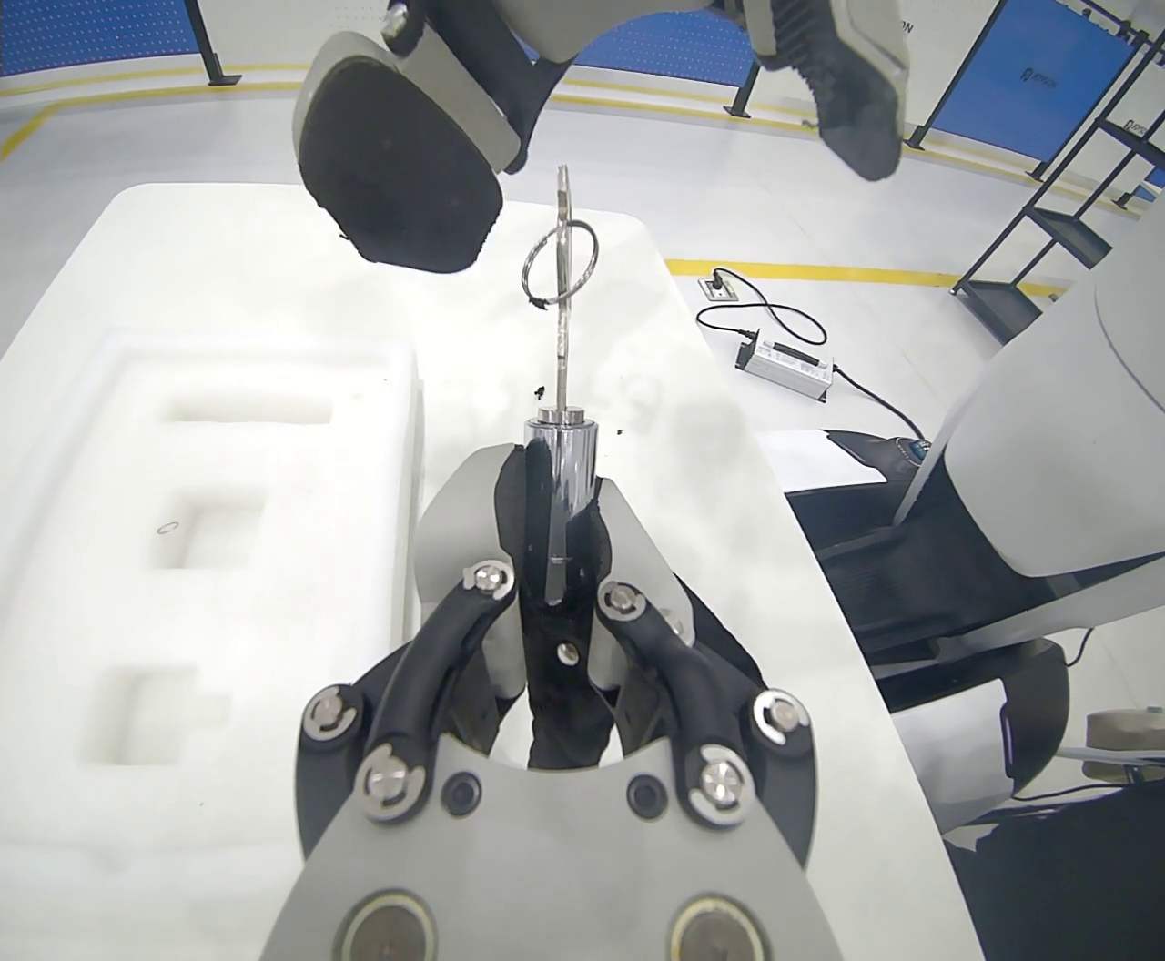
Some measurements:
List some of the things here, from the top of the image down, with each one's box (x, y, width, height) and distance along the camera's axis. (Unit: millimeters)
- blue partition panel: [575, 11, 179, 75]; 2357 mm
- black metal shelf rack: [950, 31, 215, 312]; 1641 mm
- white foam tray: [0, 332, 420, 629]; 227 mm
- silver power adapter: [735, 336, 98, 66]; 1296 mm

